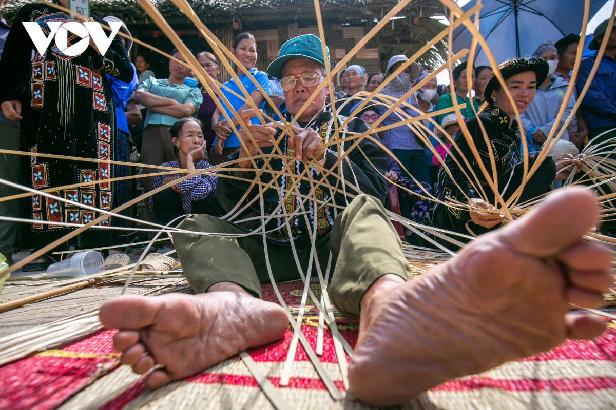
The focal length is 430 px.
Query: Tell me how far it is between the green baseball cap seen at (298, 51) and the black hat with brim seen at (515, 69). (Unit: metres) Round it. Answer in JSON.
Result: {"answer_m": 0.8}
